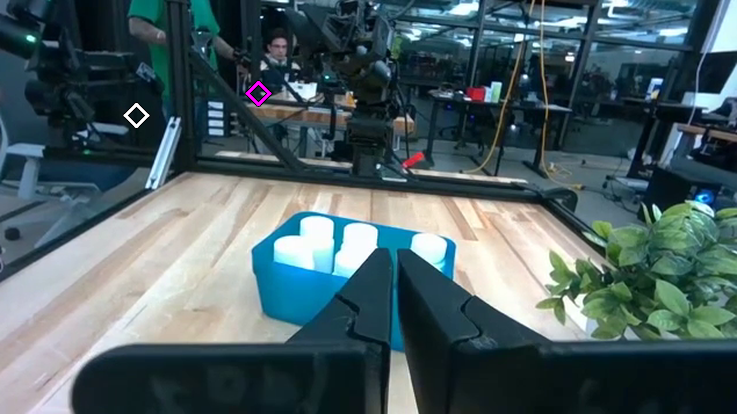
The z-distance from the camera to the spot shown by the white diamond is 2.6 m.
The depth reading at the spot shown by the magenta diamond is 1.8 m.
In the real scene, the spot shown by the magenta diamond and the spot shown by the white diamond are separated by 1.3 m, point to point.
